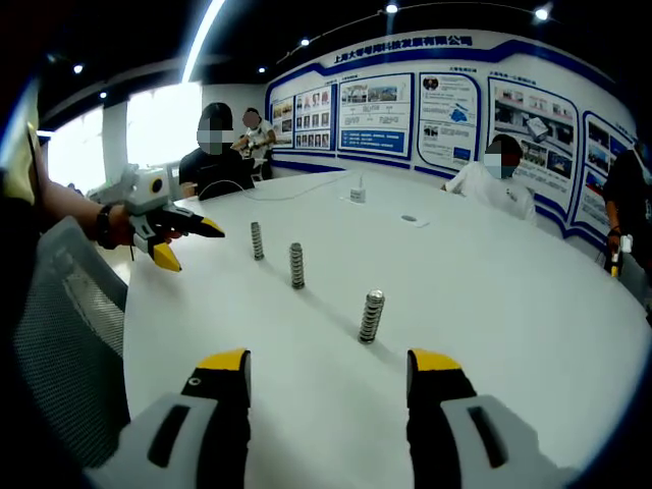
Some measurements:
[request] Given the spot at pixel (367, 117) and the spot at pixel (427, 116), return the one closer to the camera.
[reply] the spot at pixel (427, 116)
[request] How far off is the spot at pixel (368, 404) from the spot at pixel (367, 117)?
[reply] 288.6 cm
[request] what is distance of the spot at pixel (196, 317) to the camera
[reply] 20.4 cm
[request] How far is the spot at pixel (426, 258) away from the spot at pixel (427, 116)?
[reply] 218.5 cm
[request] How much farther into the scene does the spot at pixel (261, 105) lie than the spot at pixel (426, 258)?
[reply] 369.5 cm
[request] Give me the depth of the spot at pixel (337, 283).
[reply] 27.4 cm
